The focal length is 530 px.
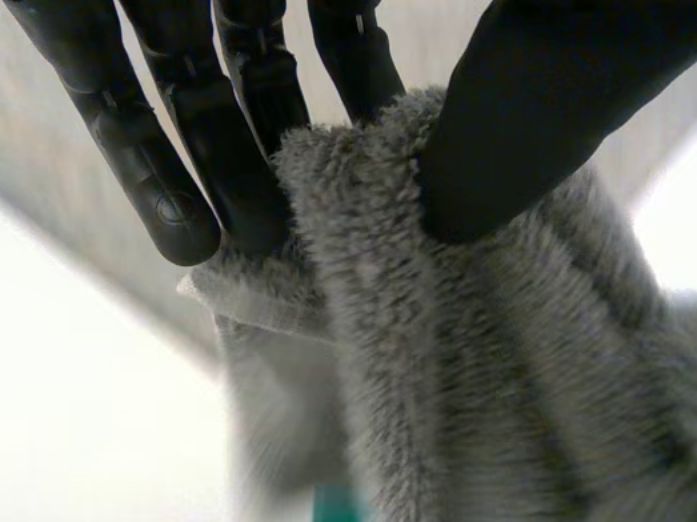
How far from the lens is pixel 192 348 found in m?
0.524

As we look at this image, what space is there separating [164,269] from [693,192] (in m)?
0.487

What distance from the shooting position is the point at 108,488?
1.762 feet

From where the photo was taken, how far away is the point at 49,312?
490mm

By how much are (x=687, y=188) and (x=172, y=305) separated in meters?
0.490

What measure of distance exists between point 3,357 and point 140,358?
0.142 meters

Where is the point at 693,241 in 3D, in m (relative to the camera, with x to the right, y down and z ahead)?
(0.264, -0.015, 0.409)

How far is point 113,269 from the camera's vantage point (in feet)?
1.695

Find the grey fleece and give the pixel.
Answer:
(472, 372)

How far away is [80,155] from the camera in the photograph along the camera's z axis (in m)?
0.500

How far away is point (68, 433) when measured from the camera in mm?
526

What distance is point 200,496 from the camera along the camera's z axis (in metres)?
0.544

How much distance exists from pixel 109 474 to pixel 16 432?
10.5 centimetres

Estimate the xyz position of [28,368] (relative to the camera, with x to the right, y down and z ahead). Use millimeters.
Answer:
(-321, 108, 509)

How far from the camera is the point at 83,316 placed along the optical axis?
0.494 m
